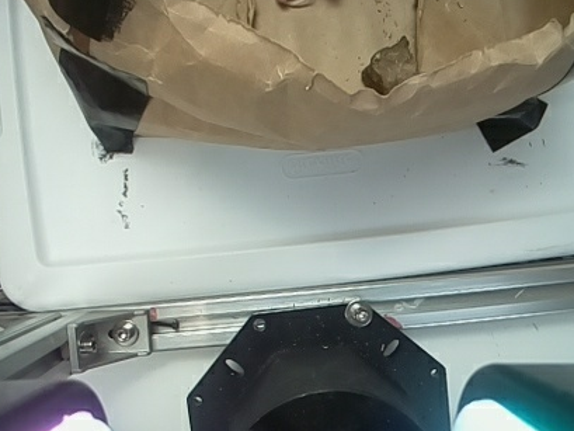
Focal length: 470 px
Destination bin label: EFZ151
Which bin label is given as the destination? The destination bin label is EFZ151.
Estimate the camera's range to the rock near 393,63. 0.268 m
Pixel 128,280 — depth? 0.260 m
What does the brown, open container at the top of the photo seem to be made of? Crinkled brown paper
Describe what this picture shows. A crinkled brown paper container with a small rock-like lump inside is held by black tape on a white plastic surface, with a metal rail and black gripper parts in front.
